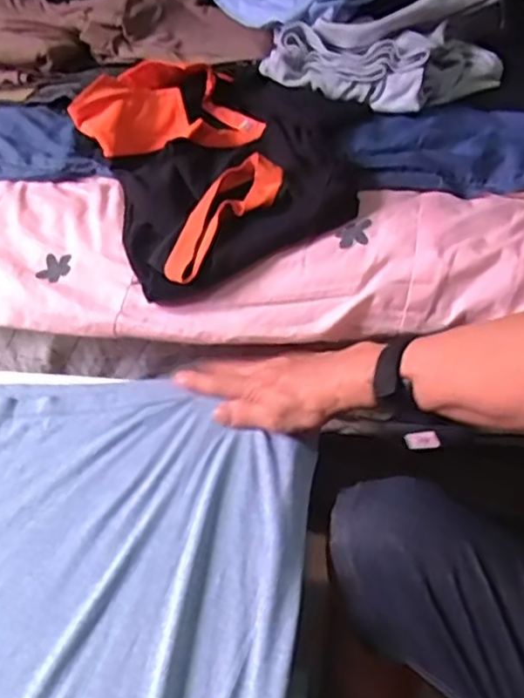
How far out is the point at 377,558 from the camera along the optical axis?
1.688 feet

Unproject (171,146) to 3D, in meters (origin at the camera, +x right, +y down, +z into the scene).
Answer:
(-0.090, -0.200, 0.660)

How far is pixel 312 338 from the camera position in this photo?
0.598m

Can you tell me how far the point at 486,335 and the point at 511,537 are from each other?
0.174 metres

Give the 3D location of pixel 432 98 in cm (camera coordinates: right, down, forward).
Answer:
(18.9, -27.7, 73.3)

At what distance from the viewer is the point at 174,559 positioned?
1.725ft

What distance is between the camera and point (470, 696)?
48.3 cm

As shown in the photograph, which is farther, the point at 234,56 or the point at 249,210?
the point at 234,56

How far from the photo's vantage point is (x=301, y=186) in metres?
0.616

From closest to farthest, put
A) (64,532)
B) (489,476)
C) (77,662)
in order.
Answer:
(77,662) → (64,532) → (489,476)

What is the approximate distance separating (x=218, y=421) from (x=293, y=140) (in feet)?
0.954

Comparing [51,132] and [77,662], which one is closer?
[77,662]

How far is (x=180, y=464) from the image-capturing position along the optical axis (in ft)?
1.899

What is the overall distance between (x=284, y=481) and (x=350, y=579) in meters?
0.092

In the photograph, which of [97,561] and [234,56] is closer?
[97,561]

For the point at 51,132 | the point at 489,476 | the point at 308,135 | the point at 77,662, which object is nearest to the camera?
the point at 77,662

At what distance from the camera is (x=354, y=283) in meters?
0.590

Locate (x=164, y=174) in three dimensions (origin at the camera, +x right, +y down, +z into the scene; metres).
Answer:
(-0.096, -0.171, 0.653)

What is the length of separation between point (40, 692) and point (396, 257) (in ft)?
1.419

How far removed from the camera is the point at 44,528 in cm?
54.9

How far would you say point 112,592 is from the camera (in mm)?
512

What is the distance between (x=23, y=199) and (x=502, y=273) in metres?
0.464

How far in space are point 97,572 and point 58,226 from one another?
327 millimetres
